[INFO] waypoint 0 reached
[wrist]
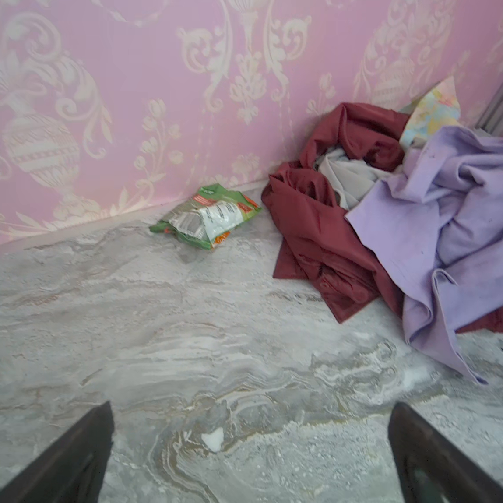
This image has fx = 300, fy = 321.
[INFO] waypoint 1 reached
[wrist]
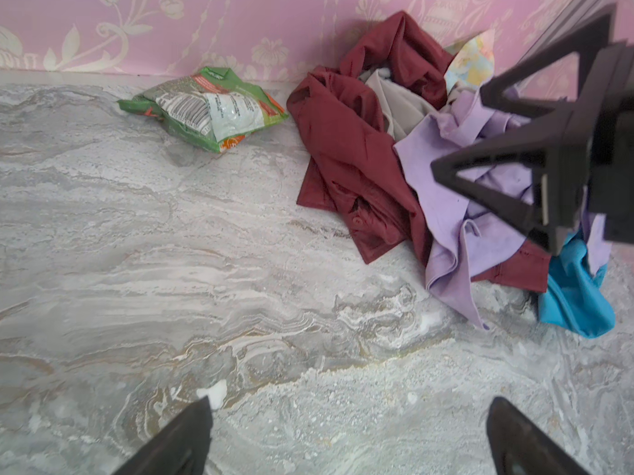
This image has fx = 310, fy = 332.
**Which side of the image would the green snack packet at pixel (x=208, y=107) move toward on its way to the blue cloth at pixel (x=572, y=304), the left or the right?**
right

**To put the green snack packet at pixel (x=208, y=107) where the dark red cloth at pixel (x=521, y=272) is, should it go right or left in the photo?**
right

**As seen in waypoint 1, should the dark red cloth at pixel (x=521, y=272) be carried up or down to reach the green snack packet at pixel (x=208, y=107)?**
up

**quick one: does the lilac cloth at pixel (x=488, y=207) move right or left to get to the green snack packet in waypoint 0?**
left

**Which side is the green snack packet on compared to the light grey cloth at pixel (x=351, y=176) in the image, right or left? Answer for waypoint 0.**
left

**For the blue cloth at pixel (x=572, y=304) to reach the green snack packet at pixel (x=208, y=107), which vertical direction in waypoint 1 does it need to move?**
up

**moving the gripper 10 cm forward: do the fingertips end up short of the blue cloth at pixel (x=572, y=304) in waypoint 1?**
Yes

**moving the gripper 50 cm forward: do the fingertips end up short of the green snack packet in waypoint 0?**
No

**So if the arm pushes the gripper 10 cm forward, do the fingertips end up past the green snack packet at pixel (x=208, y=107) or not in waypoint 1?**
No

